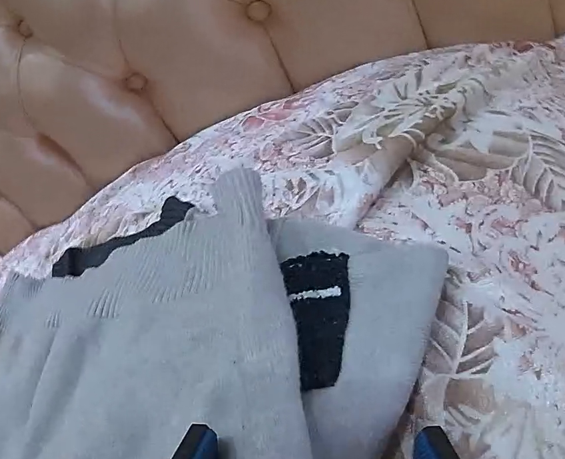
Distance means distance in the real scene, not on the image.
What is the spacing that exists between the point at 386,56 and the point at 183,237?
27.1 cm

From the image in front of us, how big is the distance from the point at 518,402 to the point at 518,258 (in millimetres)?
57

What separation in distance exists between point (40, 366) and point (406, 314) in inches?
7.35

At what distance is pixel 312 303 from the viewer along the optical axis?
136mm

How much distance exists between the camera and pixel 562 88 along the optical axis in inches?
8.21

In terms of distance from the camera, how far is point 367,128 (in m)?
0.241

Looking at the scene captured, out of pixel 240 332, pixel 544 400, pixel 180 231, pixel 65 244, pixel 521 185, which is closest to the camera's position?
pixel 544 400

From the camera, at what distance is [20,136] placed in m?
0.405

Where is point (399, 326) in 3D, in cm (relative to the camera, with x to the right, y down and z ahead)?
(3.6, 2.9, 12.0)

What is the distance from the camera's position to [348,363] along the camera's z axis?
0.115 m

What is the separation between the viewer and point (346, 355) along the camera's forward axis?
117 millimetres

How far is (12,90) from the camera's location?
0.364 metres

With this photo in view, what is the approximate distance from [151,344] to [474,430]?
0.404 ft

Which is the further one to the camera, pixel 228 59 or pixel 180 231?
pixel 228 59

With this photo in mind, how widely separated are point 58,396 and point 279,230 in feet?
0.417

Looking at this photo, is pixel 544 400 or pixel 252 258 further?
pixel 252 258

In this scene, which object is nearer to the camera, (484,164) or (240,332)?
(240,332)

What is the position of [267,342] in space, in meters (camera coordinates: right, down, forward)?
(-0.005, 0.034, 0.121)

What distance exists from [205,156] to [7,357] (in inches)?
8.13

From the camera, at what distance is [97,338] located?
175 millimetres

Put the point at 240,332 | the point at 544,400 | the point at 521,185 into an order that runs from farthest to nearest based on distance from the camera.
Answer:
the point at 521,185
the point at 240,332
the point at 544,400

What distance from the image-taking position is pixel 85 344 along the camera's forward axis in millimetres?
176

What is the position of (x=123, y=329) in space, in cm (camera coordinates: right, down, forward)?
(-7.1, 4.1, 17.0)
